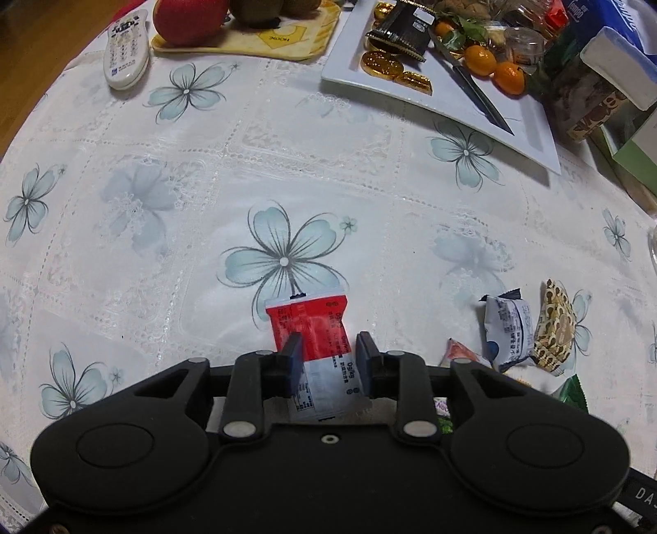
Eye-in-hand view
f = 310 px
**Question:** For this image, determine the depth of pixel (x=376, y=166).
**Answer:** 8.6 inches

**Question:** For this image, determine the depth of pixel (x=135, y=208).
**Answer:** 7.2 inches

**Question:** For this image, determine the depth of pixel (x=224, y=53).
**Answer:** 9.1 inches

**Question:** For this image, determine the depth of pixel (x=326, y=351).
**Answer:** 6.7 inches

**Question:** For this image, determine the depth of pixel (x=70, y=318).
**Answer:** 6.1 inches

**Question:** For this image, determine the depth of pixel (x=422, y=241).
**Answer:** 8.2 inches

